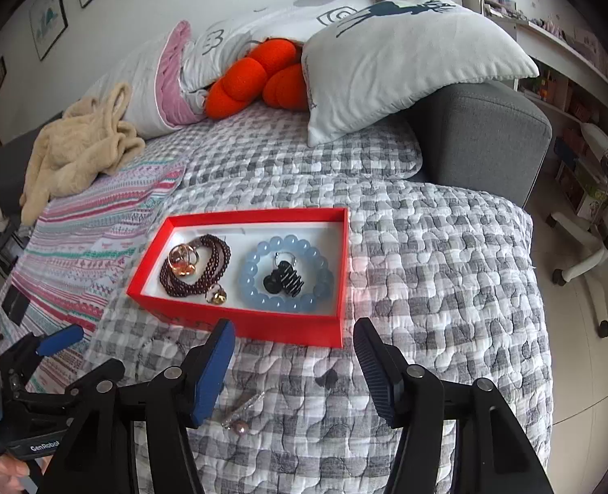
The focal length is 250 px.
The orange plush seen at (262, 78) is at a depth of 0.56 meters.
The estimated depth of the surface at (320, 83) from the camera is 0.34 meters.
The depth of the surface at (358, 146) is 0.39 meters.
